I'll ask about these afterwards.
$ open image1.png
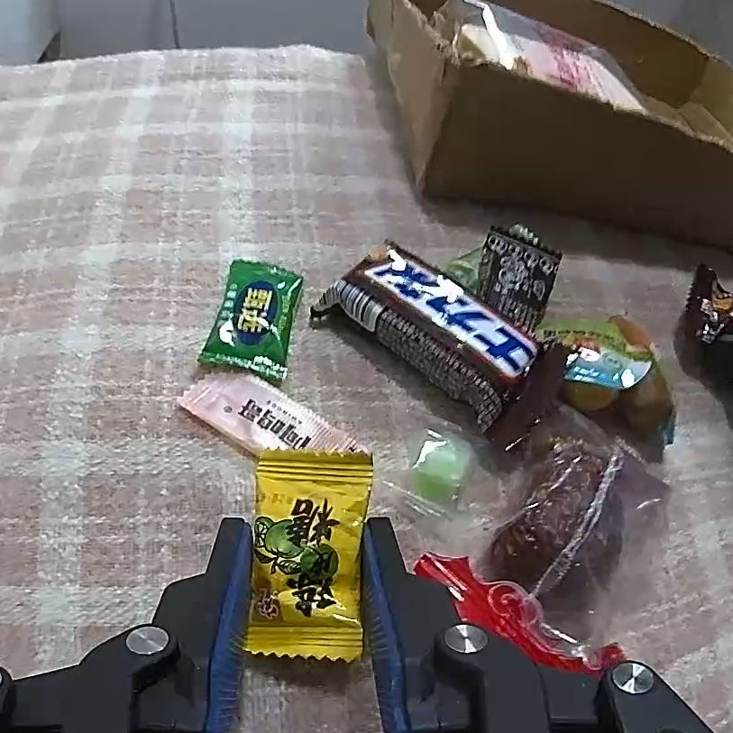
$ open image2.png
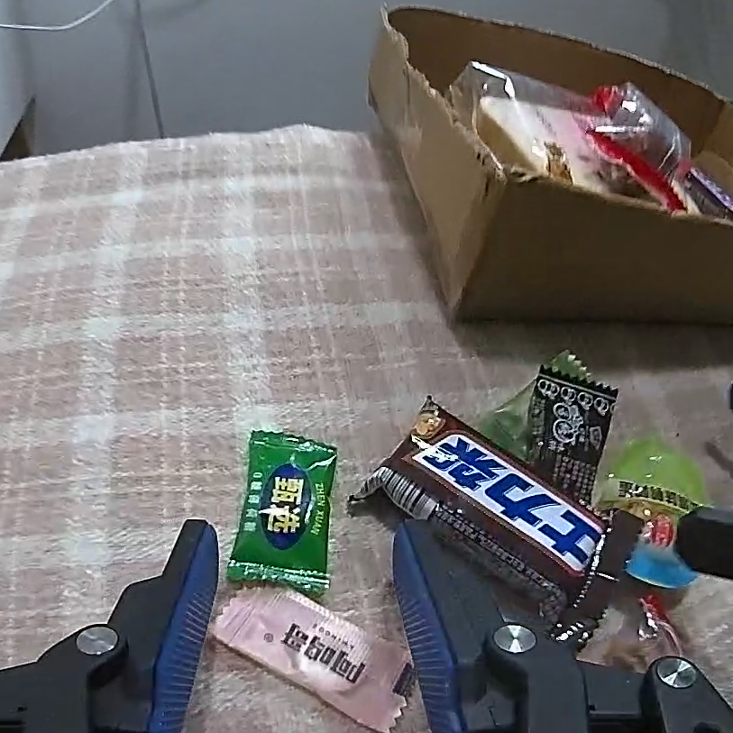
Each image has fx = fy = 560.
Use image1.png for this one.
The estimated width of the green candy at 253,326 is 2 cm.
